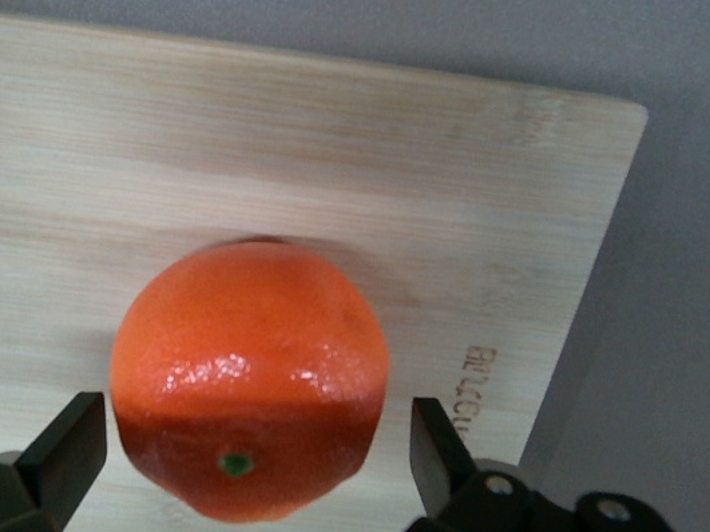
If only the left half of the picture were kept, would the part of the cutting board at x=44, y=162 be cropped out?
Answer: no
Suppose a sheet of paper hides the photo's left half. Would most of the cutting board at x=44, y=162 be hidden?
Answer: yes
